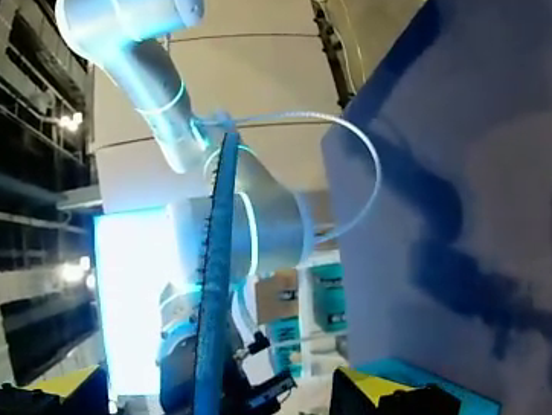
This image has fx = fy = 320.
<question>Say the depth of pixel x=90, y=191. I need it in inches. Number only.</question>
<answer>227.9</answer>
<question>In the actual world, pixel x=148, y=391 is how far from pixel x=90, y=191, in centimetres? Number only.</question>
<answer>545.0</answer>
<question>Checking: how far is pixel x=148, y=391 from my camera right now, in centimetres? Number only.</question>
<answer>149.5</answer>
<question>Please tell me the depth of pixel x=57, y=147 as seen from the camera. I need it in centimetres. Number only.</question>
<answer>552.1</answer>
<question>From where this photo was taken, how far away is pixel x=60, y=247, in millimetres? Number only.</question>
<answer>5333</answer>
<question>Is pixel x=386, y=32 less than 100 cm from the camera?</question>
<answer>no</answer>
